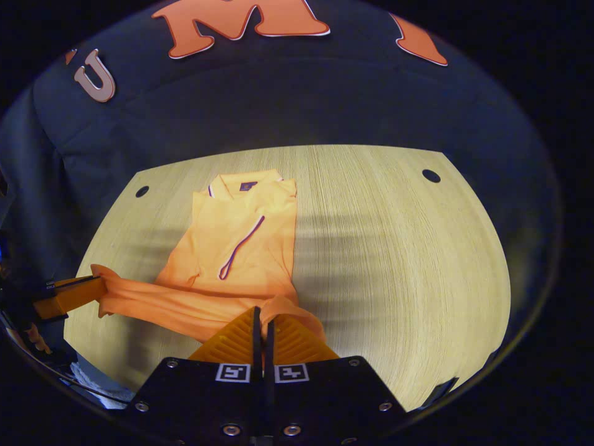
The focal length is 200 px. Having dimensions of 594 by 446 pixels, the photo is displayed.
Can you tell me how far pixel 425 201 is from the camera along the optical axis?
1.207ft

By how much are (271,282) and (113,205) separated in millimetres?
613

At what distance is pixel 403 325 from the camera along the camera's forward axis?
21.5cm

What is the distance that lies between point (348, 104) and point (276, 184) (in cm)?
29.5

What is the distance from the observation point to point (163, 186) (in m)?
0.472

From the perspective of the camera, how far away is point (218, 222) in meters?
0.352

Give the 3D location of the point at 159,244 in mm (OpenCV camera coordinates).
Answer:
(-277, 49, 332)

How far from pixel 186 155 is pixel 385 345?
0.719 meters

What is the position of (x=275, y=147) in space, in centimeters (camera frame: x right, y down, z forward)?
(-5.4, -24.8, 53.9)

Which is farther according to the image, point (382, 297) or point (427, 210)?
point (427, 210)

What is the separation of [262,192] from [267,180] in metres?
0.051

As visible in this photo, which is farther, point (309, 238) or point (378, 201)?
point (378, 201)

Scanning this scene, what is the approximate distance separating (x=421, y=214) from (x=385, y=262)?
0.509 ft

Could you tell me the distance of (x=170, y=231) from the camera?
1.163 ft

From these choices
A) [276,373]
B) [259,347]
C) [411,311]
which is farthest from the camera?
[411,311]

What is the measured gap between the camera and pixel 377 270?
278 mm

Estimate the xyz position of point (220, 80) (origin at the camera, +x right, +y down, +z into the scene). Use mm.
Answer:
(-153, -381, 323)

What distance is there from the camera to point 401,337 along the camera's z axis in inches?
8.02

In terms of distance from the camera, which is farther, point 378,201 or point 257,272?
point 378,201

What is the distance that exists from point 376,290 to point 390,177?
305mm

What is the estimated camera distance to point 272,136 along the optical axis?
498 millimetres

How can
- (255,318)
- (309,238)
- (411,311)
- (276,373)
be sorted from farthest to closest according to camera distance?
(309,238), (411,311), (255,318), (276,373)

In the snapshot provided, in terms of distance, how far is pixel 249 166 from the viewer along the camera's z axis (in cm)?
49.5
